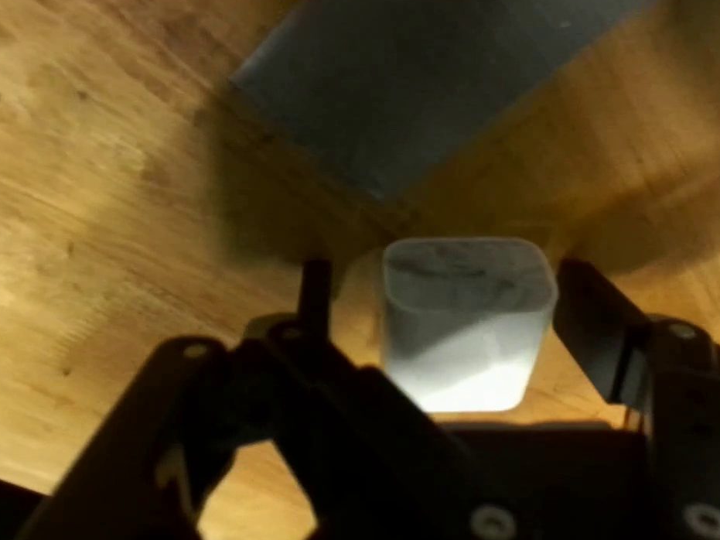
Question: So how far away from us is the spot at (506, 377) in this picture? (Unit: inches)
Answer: Approximately 6.1 inches.

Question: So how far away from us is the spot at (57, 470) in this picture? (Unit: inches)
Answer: Approximately 9.3 inches.

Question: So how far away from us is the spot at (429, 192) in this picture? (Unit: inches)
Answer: Approximately 5.6 inches.

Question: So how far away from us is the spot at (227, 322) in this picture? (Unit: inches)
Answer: Approximately 6.9 inches.

